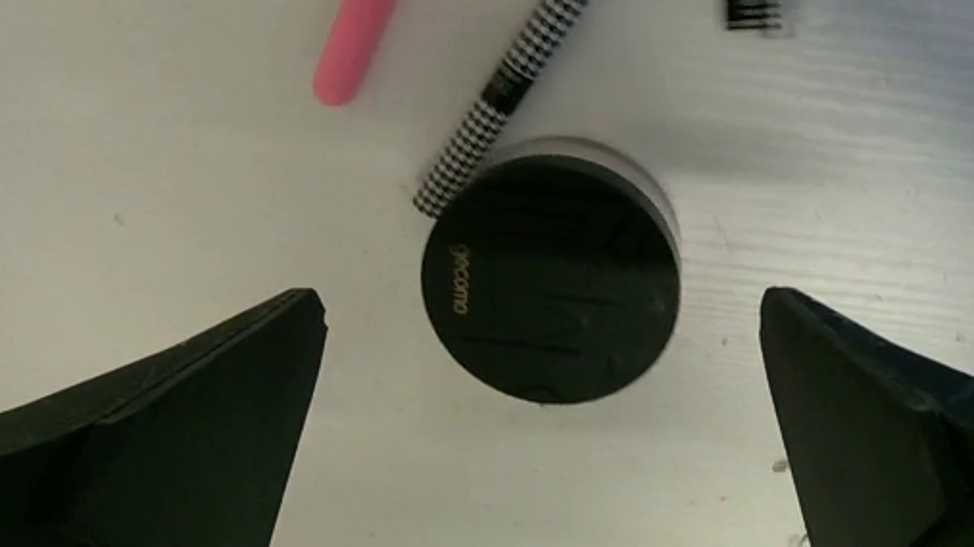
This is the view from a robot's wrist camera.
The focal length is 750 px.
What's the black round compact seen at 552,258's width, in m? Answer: Maybe 0.060 m.
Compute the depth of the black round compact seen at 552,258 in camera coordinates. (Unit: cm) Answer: The depth is 17.4 cm.
